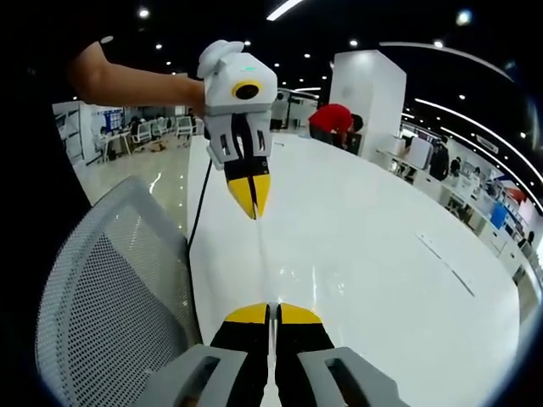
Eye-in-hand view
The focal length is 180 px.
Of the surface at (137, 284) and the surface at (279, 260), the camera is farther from the surface at (279, 260).
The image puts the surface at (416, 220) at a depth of 49.3 centimetres.
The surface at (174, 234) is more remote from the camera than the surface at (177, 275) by 5.1 centimetres.
